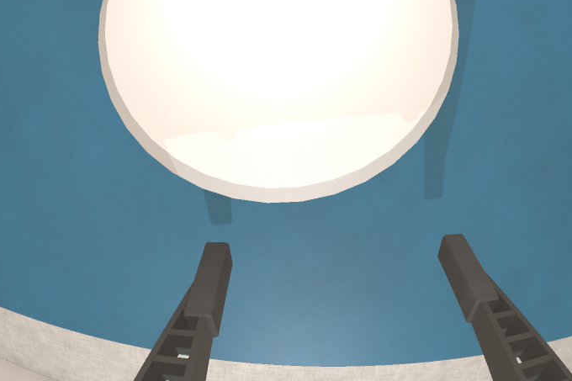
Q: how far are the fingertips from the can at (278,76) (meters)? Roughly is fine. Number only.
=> 0.05
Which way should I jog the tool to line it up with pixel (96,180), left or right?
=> left
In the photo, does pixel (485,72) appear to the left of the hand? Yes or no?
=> no
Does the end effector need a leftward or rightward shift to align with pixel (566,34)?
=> right
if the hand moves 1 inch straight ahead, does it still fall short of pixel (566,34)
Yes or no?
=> yes
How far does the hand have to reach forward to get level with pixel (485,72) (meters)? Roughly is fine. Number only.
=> 0.03
